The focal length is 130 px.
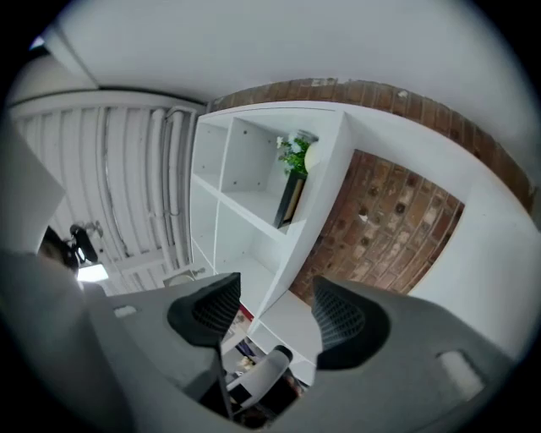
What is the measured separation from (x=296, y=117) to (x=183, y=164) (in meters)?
1.327

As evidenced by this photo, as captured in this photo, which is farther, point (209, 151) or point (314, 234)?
point (209, 151)

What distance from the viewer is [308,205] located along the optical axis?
0.852 ft

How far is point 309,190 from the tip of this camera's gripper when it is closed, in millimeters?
196

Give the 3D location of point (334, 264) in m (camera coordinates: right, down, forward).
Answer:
(0.298, 0.238, 0.555)

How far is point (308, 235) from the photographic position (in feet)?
1.150

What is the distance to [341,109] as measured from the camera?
0.177 metres

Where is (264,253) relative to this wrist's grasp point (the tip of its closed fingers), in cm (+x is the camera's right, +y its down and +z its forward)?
(-3.9, 17.3, 62.1)

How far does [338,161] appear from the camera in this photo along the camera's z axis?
0.268m

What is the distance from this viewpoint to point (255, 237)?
749 millimetres

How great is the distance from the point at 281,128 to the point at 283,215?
0.315 meters

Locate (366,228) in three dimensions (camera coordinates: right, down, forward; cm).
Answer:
(38.1, 5.7, 44.7)

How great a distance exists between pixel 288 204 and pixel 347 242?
419mm

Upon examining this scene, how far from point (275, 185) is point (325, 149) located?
0.393 meters

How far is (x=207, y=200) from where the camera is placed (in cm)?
77.2

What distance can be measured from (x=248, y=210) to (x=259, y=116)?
0.275m

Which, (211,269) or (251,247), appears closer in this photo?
(251,247)

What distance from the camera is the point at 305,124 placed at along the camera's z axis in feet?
0.919

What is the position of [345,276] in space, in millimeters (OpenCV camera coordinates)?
(348, 293, 527)

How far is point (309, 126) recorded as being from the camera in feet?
0.927

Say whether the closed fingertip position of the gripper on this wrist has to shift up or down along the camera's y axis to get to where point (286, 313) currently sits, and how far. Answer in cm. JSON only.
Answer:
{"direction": "down", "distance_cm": 41.9}

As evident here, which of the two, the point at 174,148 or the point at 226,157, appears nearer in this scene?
the point at 226,157

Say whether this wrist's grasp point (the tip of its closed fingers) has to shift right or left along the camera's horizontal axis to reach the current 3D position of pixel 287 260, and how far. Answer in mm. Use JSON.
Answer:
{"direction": "right", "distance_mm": 47}

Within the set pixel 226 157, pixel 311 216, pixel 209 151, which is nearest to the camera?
pixel 311 216

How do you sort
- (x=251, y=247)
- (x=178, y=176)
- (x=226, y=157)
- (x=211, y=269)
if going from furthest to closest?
(x=178, y=176) → (x=211, y=269) → (x=251, y=247) → (x=226, y=157)

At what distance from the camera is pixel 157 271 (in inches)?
55.48

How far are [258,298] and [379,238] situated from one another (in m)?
0.602
